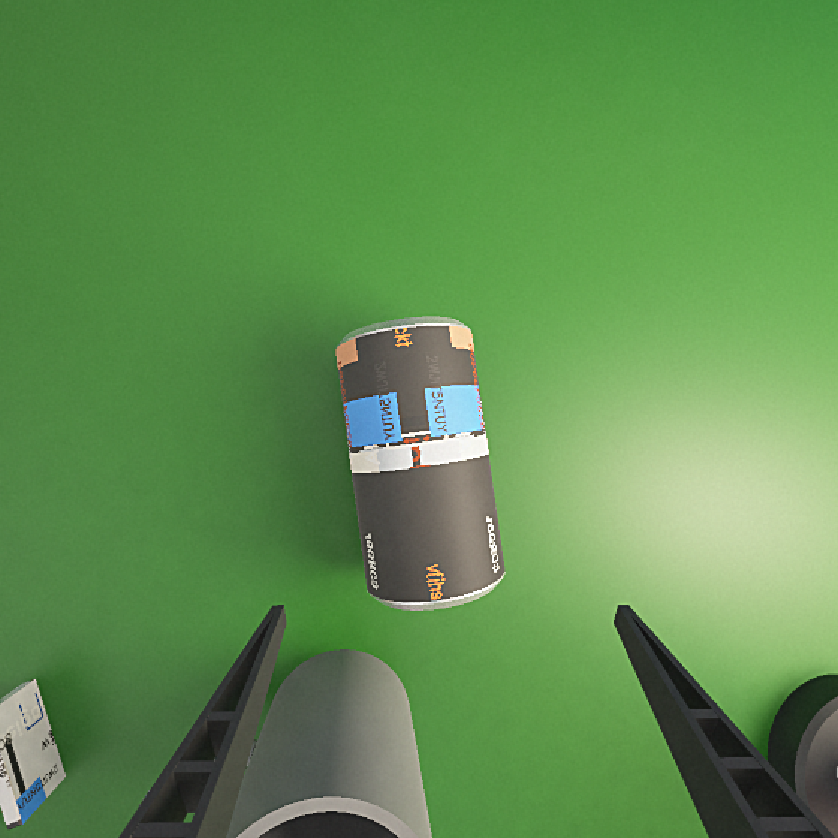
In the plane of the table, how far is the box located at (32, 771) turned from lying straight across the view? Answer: 72°.
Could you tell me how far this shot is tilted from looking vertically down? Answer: 7°.
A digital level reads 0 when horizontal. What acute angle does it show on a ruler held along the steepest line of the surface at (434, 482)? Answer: 2°.
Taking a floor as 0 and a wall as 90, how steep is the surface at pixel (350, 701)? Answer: 89°.
